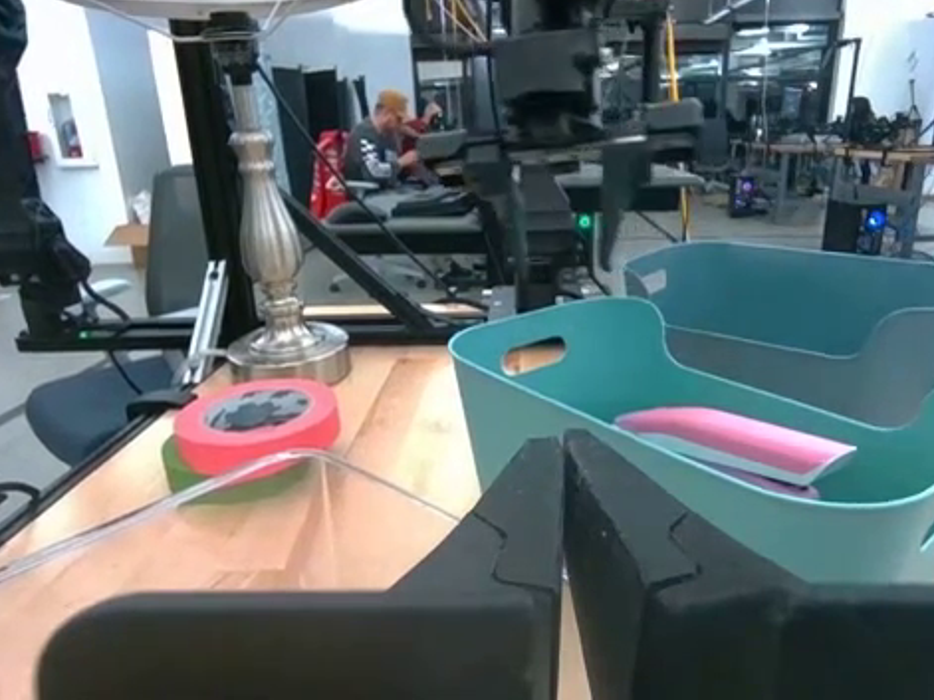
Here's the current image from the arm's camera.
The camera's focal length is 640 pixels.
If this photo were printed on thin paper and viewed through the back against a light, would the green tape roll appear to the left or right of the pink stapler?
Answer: Right
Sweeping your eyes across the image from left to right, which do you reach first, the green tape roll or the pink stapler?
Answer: The green tape roll
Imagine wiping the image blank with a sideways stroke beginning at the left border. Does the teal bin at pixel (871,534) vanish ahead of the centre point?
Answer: No
